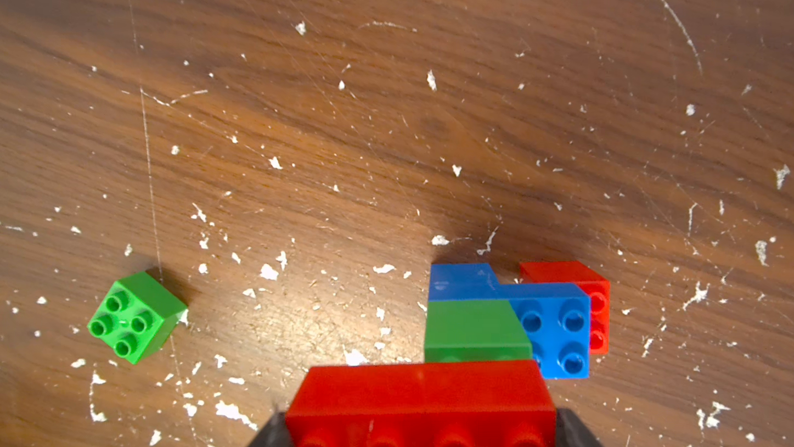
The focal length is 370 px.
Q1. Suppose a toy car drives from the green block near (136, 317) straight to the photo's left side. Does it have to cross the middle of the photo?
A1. no

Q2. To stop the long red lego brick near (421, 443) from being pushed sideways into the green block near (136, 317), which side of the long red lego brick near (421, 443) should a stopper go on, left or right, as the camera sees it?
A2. left

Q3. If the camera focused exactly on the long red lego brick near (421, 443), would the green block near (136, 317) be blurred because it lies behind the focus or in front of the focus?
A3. behind the focus

